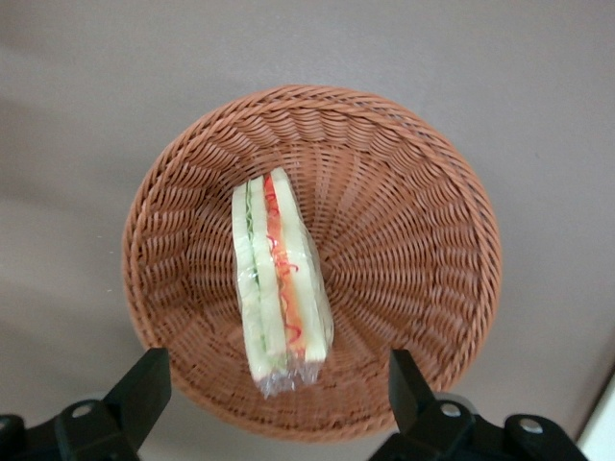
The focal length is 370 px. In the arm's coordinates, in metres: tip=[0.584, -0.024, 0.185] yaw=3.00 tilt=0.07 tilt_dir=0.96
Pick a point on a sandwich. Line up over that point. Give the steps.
Sandwich: at (278, 283)
Where the gripper would land: (294, 290)
Offset right in the image: about -0.010 m
Offset up in the image: about 0.003 m
Image right, in the arm's axes = (cos(yaw), sin(yaw)) = (cos(3.00), sin(3.00)) = (-0.990, 0.141)
Image up, in the arm's axes = (-sin(yaw), cos(yaw)) = (-0.141, -0.990)
Move = offset right * image right + offset up * image up = -0.010 * (-0.990, 0.141) + 0.003 * (-0.141, -0.990) = (0.009, -0.004) m
Target = tip + move = (0.584, -0.024) + (0.009, -0.004) = (0.593, -0.028) m
Length of the move = sqrt(0.009^2 + (-0.004)^2) = 0.010 m
Lined up already (within 0.02 m)? 0.010 < 0.02, so yes
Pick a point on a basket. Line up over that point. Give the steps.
Basket: at (403, 241)
Where the gripper would land: (294, 290)
Offset right in the image: about 0.088 m
Offset up in the image: about 0.009 m
Image right, in the arm's axes = (cos(yaw), sin(yaw)) = (cos(3.00), sin(3.00)) = (-0.990, 0.141)
Image up, in the arm's axes = (-sin(yaw), cos(yaw)) = (-0.141, -0.990)
Move = offset right * image right + offset up * image up = 0.088 * (-0.990, 0.141) + 0.009 * (-0.141, -0.990) = (-0.088, 0.003) m
Target = tip + move = (0.584, -0.024) + (-0.088, 0.003) = (0.496, -0.021) m
Length of the move = sqrt((-0.088)^2 + 0.003^2) = 0.088 m
Lined up already (within 0.02 m)? 0.088 >= 0.02, so no
